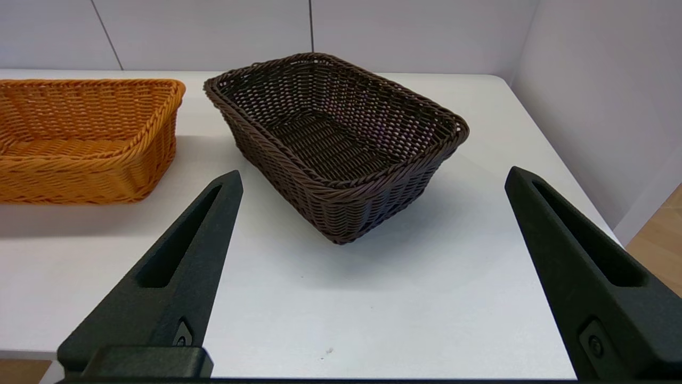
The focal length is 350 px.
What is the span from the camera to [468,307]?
286mm

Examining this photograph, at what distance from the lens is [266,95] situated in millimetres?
465

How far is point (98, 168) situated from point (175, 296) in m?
0.33

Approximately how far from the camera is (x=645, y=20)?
1.177 feet

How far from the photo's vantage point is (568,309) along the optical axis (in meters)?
0.09

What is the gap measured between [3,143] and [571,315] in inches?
26.42

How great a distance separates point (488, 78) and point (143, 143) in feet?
1.90

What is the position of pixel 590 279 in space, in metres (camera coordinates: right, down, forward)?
(0.058, 0.020, 0.079)

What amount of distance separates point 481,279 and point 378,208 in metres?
0.11

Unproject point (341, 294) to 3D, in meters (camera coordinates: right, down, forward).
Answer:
(0.000, 0.087, 0.298)

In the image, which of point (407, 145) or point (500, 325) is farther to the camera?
point (407, 145)

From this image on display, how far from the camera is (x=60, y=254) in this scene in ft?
1.10

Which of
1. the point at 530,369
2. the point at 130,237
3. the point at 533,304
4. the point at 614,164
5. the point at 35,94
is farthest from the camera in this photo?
the point at 35,94

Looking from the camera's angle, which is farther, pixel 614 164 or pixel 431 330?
pixel 614 164

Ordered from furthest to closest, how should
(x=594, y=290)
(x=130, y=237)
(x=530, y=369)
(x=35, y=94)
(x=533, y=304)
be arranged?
(x=35, y=94) > (x=130, y=237) > (x=533, y=304) > (x=530, y=369) > (x=594, y=290)

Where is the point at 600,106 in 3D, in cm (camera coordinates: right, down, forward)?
(32.1, -10.9, 42.3)

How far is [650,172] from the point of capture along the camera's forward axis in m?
0.35

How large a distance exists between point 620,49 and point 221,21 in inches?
23.54

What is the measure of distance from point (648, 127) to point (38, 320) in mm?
599

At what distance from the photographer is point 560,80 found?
0.51 meters

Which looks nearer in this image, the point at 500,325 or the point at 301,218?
the point at 500,325

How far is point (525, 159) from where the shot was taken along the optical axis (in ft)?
1.45

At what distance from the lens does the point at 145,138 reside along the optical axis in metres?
0.37
